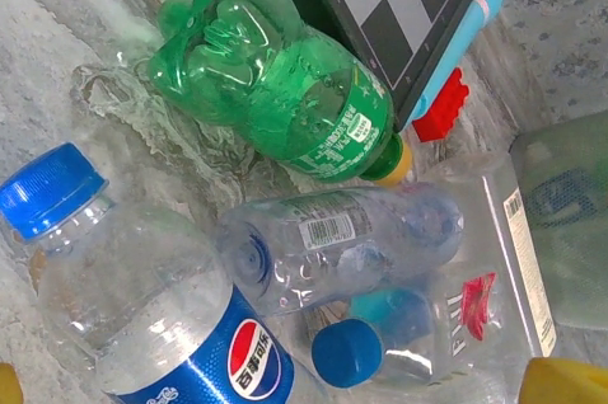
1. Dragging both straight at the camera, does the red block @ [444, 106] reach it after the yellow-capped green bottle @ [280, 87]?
yes
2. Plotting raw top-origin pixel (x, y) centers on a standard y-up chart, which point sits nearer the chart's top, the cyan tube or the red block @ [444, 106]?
the red block
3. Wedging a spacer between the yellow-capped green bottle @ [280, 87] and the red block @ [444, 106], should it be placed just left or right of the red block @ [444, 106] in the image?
left
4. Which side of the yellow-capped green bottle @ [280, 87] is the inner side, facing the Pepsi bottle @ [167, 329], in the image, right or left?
left
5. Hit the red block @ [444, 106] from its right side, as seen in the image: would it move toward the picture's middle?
yes
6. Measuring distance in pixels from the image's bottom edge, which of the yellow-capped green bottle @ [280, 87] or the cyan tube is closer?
the yellow-capped green bottle
